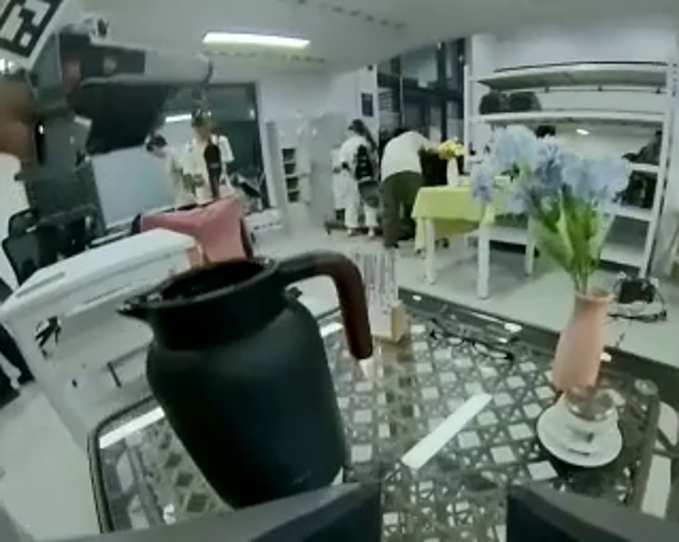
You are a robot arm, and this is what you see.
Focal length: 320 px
Where in the image do you see the lattice counter, and how far from the camera (in inches)? Answer "None" if you can't see it. Answer: (484, 373), 14.9 in
Check which of pixel (514, 294) and pixel (222, 277) is farther from the camera. Answer: Pixel (514, 294).
Estimate how far from the lens the vase at pixel (577, 341) is. Use inches. Answer "None" if you can't see it. Answer: 10.7 in.
Point to the teapot. Answer "None" if you can't see it. Answer: (241, 381)
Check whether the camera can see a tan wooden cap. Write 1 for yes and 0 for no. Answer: 0
